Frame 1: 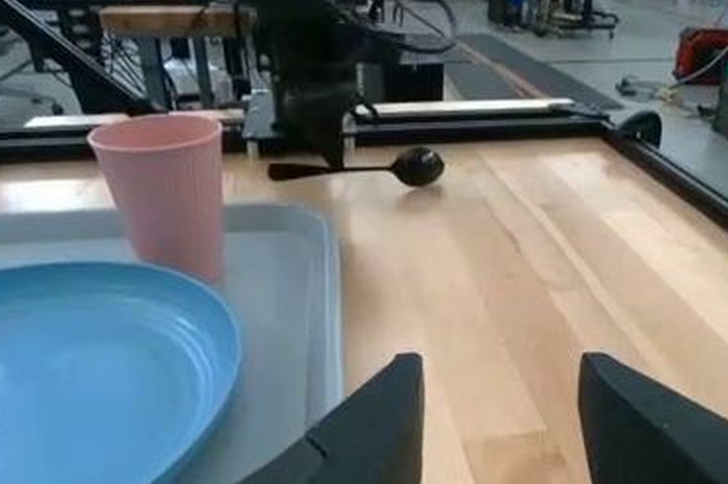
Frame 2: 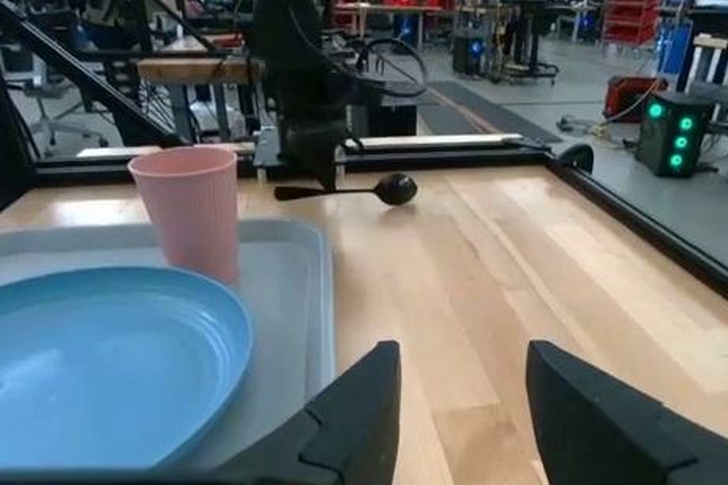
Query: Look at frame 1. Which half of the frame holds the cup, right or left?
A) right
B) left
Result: B
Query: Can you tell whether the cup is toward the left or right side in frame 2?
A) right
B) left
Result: B
